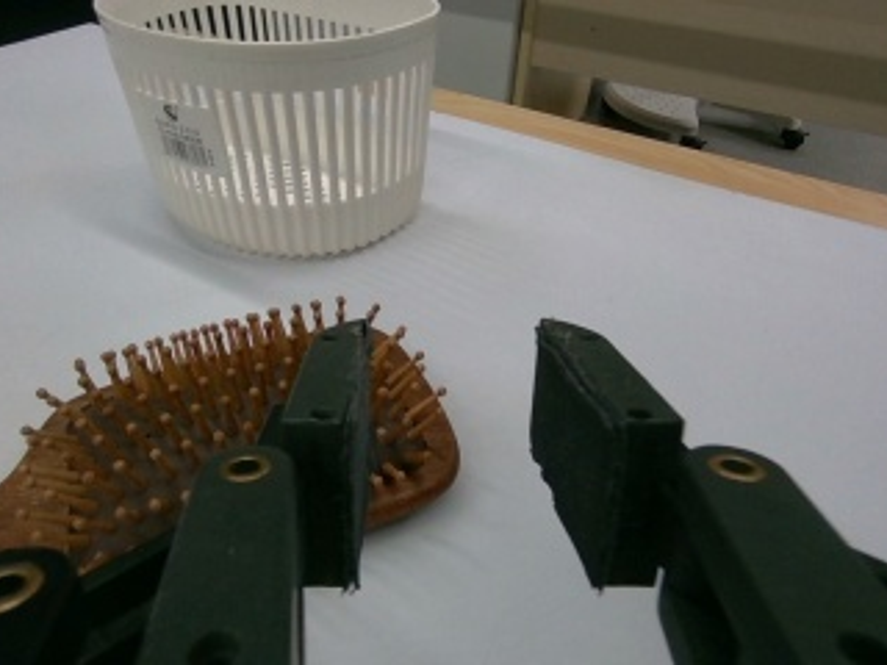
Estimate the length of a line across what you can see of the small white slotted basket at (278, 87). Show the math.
Physical size ≈ 13.2 cm
Edge pixels: (137, 127), (425, 127)
Apparent size = 425 - 137 = 288 px
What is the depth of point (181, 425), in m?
0.191
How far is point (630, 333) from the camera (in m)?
0.253
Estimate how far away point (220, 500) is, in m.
0.064
